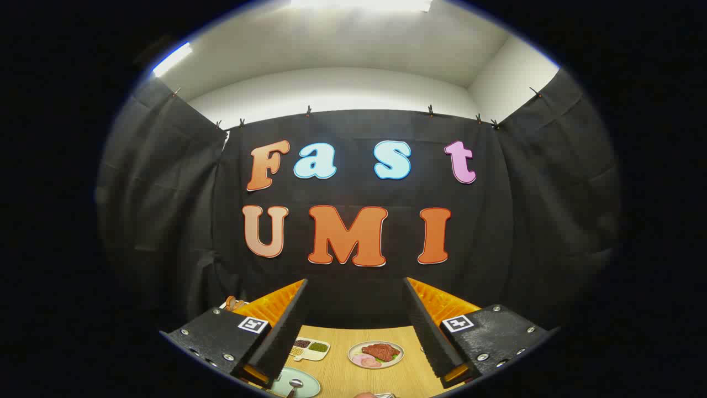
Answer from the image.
Q1. Pixel (x=206, y=208) — depth? (in inches) Tell me briefly.
A1. Roughly 34.9 inches.

Q2. Taking depth into account, what's the distance between pixel (x=343, y=142) and pixel (x=298, y=193)? (in inches) Tell me briefly.
A2. 15.2 inches or so.

Q3. Which is farther away in this picture, pixel (x=322, y=116) or pixel (x=469, y=299)? Answer in a sentence.
A3. It would be pixel (x=322, y=116).

